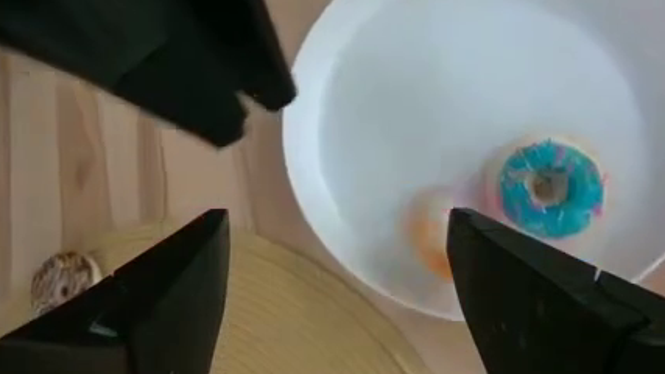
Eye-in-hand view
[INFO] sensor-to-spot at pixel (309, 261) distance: 27.5 cm
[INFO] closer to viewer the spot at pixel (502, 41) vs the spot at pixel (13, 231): The spot at pixel (502, 41)
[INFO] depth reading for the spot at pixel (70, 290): 29.5 cm
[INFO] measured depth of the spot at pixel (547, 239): 23.4 cm
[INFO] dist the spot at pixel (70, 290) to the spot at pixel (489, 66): 26.8 cm
